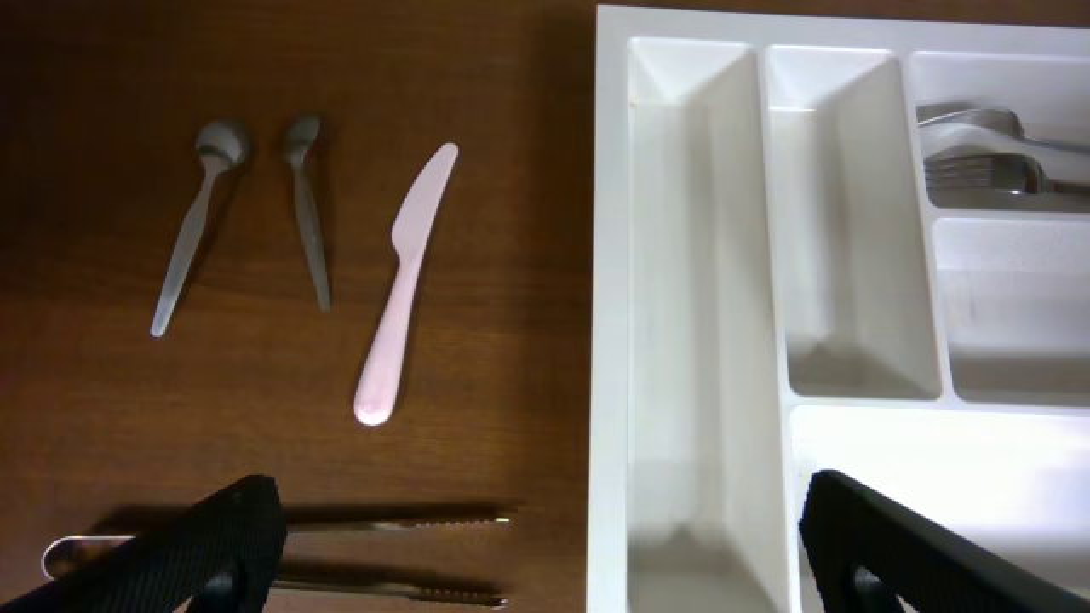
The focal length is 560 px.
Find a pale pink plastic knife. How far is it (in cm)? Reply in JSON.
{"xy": [377, 392], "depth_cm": 30.2}
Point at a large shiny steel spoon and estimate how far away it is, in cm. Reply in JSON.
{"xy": [222, 138], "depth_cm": 33.1}
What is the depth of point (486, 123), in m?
0.347
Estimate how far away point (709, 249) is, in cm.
32.9
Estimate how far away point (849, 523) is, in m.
0.082
